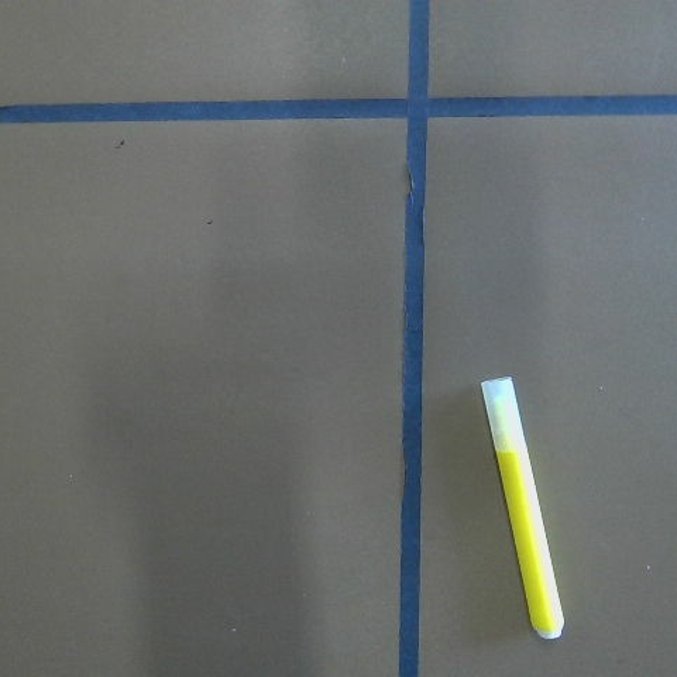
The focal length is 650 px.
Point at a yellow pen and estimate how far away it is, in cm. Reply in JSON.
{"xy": [545, 610], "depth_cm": 33.4}
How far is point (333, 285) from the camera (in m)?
0.348
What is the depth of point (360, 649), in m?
0.347
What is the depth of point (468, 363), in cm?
34.3
